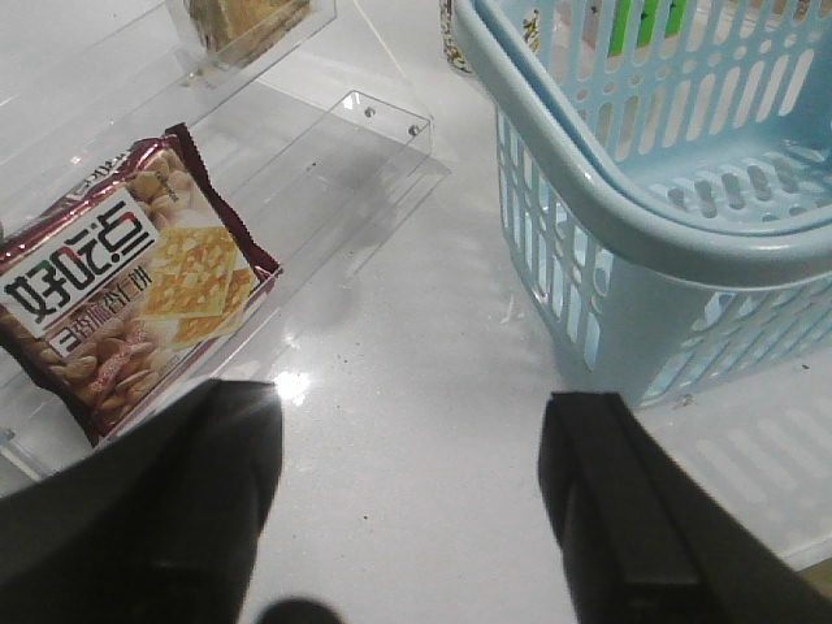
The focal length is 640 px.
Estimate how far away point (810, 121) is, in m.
0.475
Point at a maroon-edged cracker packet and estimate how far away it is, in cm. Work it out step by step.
Pixel: (124, 291)
Edge pixels: (19, 362), (233, 211)
Size in the image = √((233 - 19)² + (362 - 211)²) = 262 px
Actual size ≈ 13.9 cm
Depth = focal length · actual size / size in the image = 640 · 13.9 / 262 = 34.0 cm
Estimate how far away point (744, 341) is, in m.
0.319
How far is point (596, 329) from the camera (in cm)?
32.4
